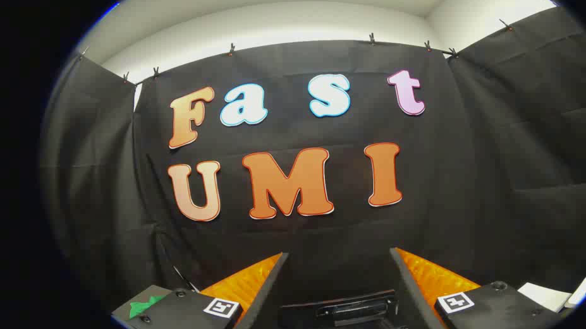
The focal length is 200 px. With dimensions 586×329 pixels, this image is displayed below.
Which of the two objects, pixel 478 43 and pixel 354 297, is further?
pixel 478 43

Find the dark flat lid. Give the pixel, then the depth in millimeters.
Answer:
[339,314], 379 millimeters

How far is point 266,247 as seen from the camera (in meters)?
0.852

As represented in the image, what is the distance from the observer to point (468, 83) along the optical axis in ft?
2.697

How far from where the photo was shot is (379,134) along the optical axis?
0.874m

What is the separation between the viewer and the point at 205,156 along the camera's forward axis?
2.920ft

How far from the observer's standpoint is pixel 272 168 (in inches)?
34.21

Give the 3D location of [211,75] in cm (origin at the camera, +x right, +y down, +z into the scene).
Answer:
(-47.4, -54.0, 94.1)

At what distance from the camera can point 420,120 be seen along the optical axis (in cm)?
87.3

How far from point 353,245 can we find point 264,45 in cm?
127.8

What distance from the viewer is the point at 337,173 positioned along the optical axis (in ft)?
2.816

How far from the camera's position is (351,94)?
35.53 inches

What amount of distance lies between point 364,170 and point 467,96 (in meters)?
0.903

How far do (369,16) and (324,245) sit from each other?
1.816 metres

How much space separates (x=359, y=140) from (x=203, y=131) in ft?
2.411

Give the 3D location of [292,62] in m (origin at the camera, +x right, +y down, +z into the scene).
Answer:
(-0.033, -0.601, 0.935)

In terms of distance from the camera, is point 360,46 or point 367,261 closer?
point 367,261
